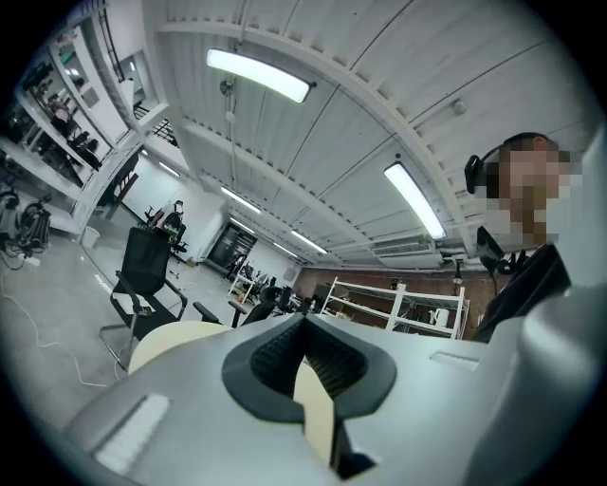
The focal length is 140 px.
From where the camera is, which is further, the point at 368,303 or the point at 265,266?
the point at 265,266

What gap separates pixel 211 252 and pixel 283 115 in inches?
190.07

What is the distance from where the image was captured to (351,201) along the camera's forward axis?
231.0 centimetres

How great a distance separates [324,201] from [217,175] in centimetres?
321.1

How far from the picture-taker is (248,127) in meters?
1.783

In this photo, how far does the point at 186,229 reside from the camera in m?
4.109

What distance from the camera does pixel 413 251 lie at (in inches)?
83.54

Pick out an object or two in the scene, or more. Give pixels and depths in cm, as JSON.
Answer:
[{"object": "table", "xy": [180, 334], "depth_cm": 48.5}]

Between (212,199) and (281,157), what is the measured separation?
361.9 cm

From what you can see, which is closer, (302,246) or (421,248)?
(421,248)

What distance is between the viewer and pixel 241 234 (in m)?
5.022

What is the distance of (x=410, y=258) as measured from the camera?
2.310 metres

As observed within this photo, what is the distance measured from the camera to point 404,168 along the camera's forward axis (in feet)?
3.429

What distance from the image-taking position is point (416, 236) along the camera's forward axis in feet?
6.882

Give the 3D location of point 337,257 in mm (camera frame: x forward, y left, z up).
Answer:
(4901, -1285, -542)

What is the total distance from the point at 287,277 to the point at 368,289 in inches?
127.50

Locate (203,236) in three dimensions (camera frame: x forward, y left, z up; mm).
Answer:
(4371, 3323, 186)

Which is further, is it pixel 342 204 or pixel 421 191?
pixel 342 204
